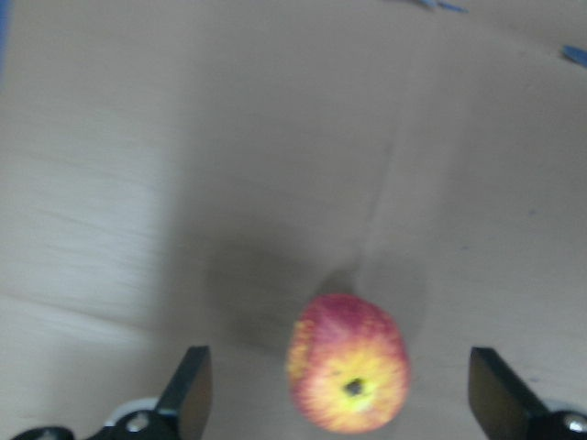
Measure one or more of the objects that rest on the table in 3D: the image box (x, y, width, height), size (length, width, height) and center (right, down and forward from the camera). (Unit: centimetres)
- red yellow apple: [287, 293, 123, 141]; [6.0, 6.0, 6.3]; [2.8, 7.5, 24.1] cm

